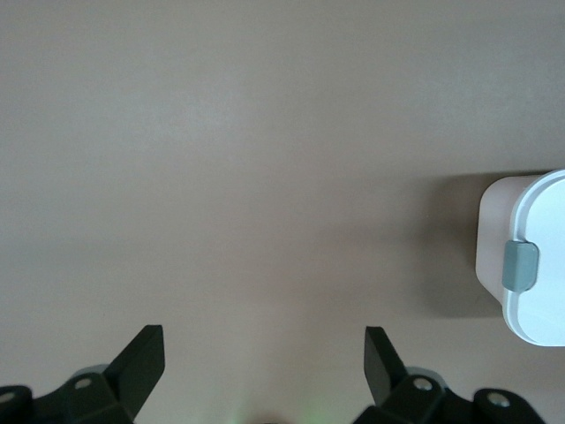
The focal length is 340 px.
Input: Quick sanity check: is the lid closer than 32 inches to the end effector tips? Answer in JSON.
Output: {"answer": true}
